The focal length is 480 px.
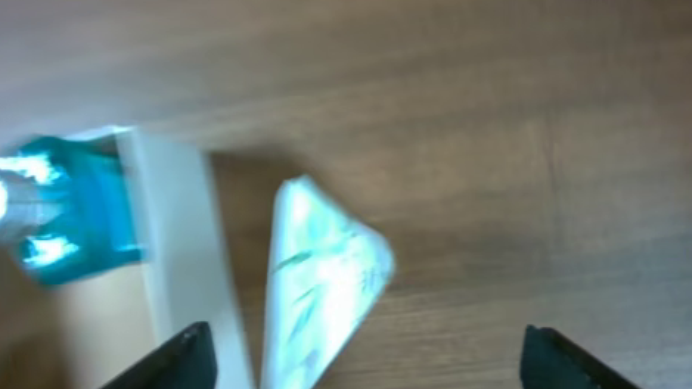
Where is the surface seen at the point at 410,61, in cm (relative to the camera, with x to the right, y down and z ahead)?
(4.9, -10.1, 35.4)

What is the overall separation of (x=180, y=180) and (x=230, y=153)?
0.056 meters

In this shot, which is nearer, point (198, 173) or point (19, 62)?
point (198, 173)

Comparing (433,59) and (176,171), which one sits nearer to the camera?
(176,171)

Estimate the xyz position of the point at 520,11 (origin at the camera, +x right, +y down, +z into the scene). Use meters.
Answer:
(0.131, -0.138, 0.344)

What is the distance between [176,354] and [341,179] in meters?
0.281

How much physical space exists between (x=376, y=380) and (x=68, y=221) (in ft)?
0.728

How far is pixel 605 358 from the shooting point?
32.2cm

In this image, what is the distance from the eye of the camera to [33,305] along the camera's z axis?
0.385 metres

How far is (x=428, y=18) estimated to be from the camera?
1.161 ft

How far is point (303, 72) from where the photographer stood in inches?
14.41

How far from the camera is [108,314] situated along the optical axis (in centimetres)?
37.7

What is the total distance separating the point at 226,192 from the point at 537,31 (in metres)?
0.263

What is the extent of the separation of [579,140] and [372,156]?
0.150 m

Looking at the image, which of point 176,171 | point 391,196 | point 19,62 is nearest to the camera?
point 176,171

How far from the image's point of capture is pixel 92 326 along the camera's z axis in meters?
0.378

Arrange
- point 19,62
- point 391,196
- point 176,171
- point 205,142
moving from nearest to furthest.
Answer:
point 176,171 → point 391,196 → point 205,142 → point 19,62

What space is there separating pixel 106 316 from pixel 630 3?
17.97 inches

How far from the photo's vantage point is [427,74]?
0.352 metres

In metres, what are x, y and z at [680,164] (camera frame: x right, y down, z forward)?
(0.238, -0.021, 0.320)

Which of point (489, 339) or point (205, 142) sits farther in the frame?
point (205, 142)

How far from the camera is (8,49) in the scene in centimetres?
40.5

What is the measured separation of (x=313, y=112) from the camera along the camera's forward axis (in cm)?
36.3
